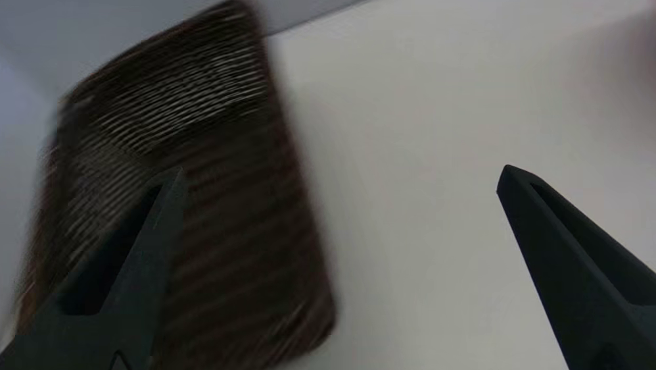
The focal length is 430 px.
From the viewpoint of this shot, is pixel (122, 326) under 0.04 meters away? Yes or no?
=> No
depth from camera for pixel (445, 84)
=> 385 millimeters
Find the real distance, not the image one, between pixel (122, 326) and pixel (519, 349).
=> 243 millimeters
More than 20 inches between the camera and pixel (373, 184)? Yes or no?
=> No
